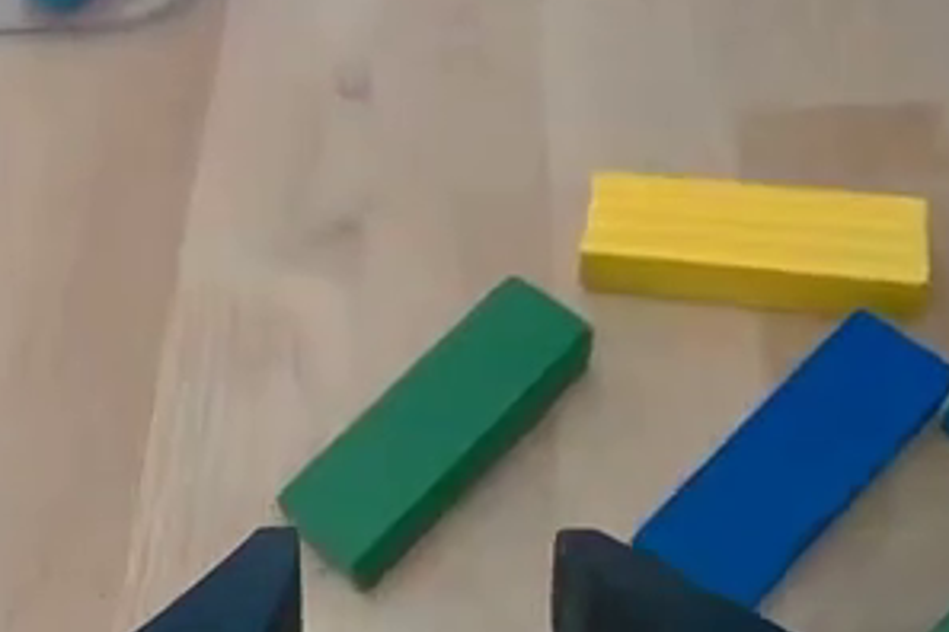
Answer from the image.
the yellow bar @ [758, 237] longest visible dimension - 7.3 centimetres
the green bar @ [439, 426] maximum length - 7.6 centimetres
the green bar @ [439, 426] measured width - 2.7 centimetres
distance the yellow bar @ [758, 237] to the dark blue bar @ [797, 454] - 5.2 centimetres
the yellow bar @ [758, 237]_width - 2.8 centimetres
